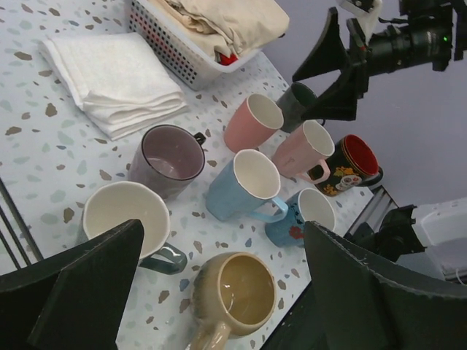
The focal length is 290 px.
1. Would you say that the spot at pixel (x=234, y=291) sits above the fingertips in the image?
no
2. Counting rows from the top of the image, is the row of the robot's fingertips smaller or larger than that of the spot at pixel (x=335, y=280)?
smaller
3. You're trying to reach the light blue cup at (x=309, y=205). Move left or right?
right
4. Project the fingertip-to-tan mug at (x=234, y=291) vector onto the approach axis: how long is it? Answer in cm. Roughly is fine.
7
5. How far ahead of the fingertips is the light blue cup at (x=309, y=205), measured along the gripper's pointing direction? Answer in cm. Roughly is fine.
21
